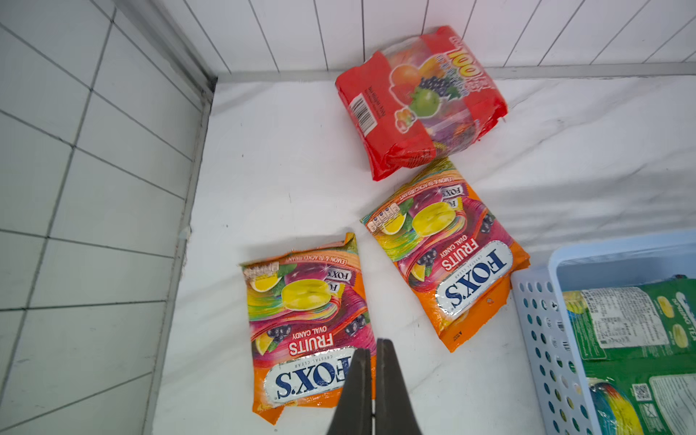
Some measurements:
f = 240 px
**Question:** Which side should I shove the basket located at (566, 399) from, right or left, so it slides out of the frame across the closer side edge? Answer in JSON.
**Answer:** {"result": "left"}

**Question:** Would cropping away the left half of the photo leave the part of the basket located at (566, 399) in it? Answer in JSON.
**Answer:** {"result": "yes"}

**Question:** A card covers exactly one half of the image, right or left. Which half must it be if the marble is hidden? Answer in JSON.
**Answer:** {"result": "right"}

